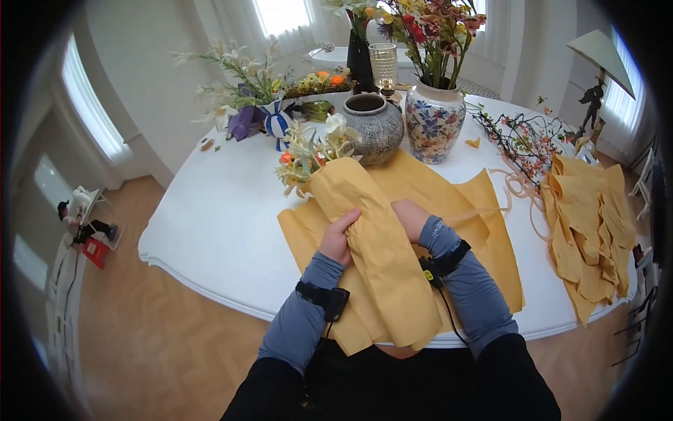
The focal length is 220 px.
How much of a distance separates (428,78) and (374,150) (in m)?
0.268

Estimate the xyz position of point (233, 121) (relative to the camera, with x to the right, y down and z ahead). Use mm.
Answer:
(-515, -446, 894)

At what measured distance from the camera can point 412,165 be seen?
23.80 inches

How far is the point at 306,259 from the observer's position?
50.2 centimetres

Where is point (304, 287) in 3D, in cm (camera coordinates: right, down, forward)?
(-6.9, 14.6, 40.5)

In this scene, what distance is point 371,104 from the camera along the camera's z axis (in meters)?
0.516

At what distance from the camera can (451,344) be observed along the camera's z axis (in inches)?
13.83

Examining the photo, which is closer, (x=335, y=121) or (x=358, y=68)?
(x=335, y=121)

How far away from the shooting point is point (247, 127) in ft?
2.806

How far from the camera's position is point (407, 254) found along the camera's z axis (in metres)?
0.357

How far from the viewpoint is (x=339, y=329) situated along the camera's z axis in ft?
1.309

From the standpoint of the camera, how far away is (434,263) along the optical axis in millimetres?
365

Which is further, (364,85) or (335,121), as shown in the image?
(364,85)

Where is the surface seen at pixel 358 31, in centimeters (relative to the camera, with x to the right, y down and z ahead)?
(8.0, -75.4, 65.8)

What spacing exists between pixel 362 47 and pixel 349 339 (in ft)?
3.393

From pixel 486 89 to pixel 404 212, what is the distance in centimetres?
359.9

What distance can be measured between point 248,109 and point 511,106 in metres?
1.573

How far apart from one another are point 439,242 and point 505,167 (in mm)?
539

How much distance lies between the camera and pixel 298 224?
54.1cm

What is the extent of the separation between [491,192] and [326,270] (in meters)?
0.442
